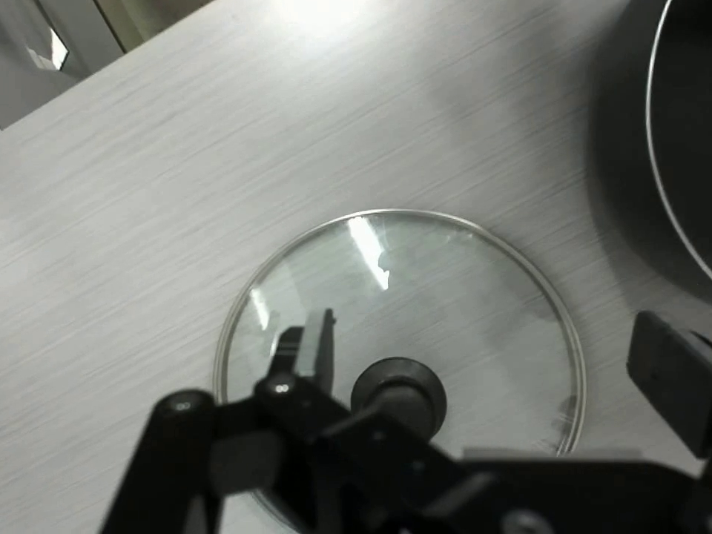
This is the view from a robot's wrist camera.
The surface at (x=693, y=390) vs the surface at (x=227, y=61), which is nearer the lens? Answer: The surface at (x=693, y=390).
Which is closer to the camera if you compare the surface at (x=308, y=391) and the surface at (x=306, y=51)? Answer: The surface at (x=308, y=391).
What distance separates the lid @ (x=465, y=296) from the camera? Answer: 36.3 cm.
What's the distance from my viewpoint to the knob @ (x=406, y=378)? Answer: 32.3 cm.
